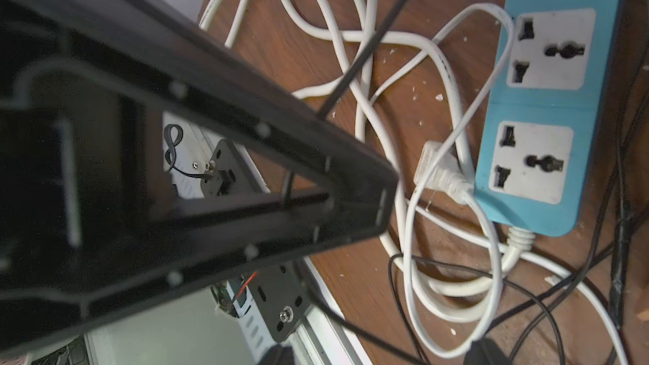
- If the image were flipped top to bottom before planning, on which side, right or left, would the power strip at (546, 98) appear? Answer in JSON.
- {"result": "right"}
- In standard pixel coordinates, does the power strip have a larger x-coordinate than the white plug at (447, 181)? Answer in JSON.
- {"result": "yes"}
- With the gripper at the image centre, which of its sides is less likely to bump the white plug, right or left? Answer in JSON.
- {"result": "left"}
